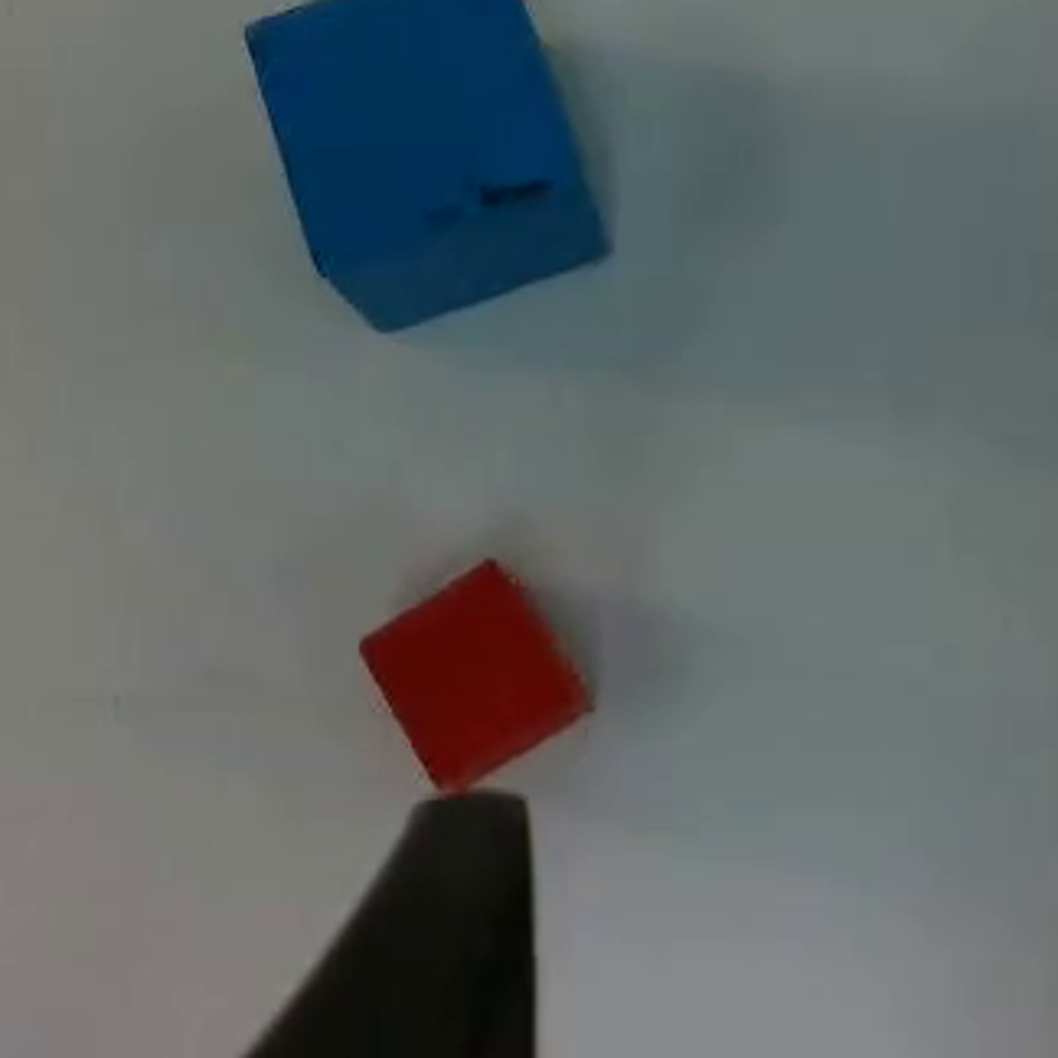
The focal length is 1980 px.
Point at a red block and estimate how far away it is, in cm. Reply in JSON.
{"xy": [478, 671], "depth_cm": 35.3}
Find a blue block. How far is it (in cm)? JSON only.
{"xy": [429, 135], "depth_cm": 35.3}
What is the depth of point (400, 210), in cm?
35.0
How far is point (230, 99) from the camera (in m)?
0.416
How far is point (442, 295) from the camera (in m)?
0.384
